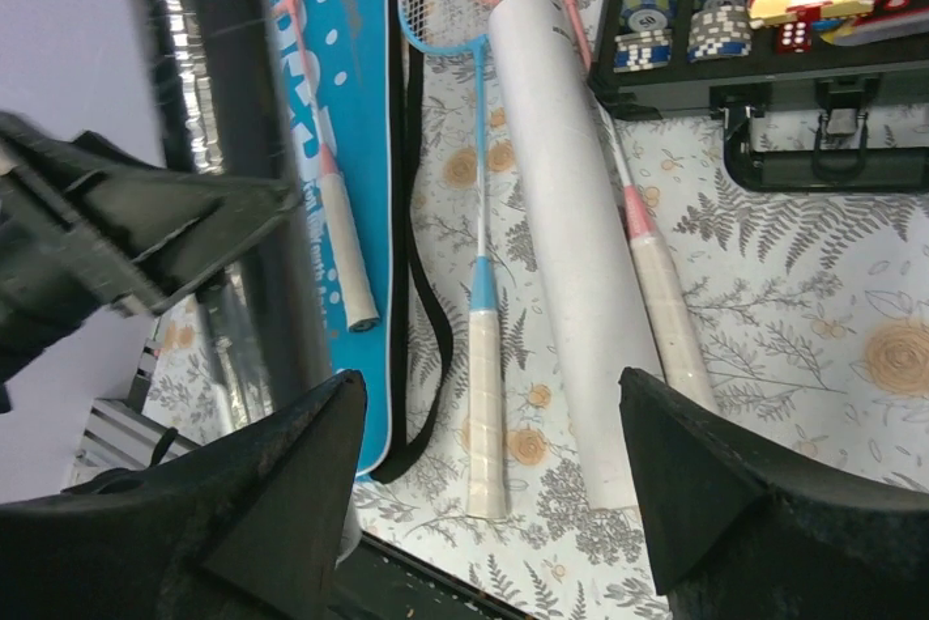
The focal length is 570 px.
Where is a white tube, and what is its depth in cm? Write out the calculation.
Location: (587, 272)
Opposite edges: (536, 257), (625, 238)
Apparent size = sqrt((625 - 536)**2 + (257 - 238)**2) = 91 px
Physical size ~ 6.3 cm
Depth = focal length * physical size / apparent size = 570 * 6.3 / 91 = 39.5 cm
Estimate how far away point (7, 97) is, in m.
0.606
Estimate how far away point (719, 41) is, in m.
0.356
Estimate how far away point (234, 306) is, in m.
0.274
